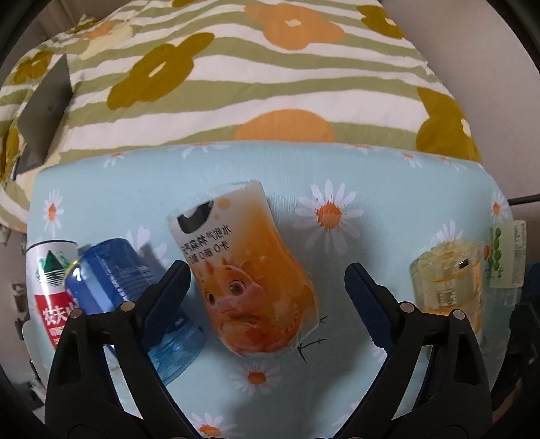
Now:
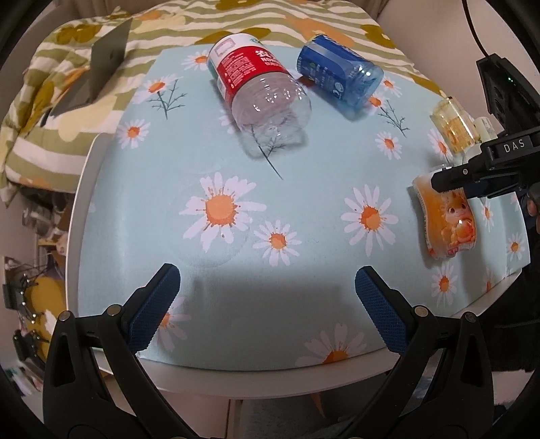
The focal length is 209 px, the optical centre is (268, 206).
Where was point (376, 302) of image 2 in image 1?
on the gripper
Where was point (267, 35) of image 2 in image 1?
[208, 45]
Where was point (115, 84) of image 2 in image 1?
[61, 137]
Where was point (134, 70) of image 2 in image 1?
[73, 118]
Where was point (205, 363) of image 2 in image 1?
out of view
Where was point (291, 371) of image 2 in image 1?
out of view
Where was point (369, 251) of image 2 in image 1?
out of view
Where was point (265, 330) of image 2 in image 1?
out of view
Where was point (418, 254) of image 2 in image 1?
out of view
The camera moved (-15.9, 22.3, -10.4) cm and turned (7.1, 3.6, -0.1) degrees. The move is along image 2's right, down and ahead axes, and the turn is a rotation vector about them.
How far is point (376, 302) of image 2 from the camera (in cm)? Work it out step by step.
Match in image 1: it moves with the camera, so can't triangulate
Depth ~ 8.3 cm
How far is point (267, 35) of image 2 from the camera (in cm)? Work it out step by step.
Match in image 1: (208, 45)
Lens distortion: too large to triangulate
Depth ~ 50.2 cm
